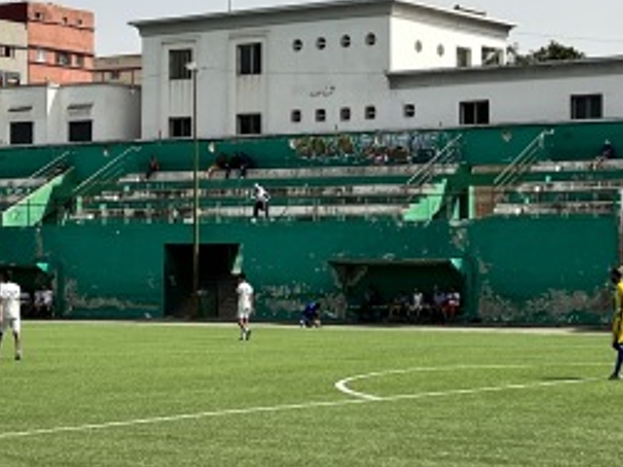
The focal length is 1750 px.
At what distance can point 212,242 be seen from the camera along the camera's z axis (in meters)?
73.3

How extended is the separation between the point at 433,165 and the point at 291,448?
5621 centimetres

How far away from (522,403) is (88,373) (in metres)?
11.3

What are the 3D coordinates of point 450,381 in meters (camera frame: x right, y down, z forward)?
(2.37, 2.52, 30.25)

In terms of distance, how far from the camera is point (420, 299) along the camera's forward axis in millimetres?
67311

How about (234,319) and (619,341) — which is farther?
(234,319)

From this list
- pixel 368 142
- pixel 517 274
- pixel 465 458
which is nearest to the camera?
pixel 465 458

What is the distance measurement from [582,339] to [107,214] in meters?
32.3

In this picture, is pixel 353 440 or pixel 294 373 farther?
pixel 294 373

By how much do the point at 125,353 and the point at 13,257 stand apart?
36644mm

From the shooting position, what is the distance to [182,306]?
246 ft

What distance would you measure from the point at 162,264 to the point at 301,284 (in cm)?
658

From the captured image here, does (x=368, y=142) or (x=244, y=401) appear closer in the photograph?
(x=244, y=401)

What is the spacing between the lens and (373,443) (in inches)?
784

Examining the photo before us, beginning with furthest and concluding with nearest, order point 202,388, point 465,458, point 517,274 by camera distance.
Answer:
point 517,274 → point 202,388 → point 465,458

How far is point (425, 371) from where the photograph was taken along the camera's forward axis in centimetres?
3342

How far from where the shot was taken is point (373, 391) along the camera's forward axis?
92.6 feet

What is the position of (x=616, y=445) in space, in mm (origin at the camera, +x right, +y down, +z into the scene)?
(3347, 2321, 19485)

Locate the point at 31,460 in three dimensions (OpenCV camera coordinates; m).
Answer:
(-2.94, 2.38, 18.48)

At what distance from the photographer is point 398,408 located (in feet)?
80.8

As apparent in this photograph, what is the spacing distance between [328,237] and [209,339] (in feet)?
62.7

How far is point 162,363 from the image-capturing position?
122 feet

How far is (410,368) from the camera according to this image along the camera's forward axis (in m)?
34.5
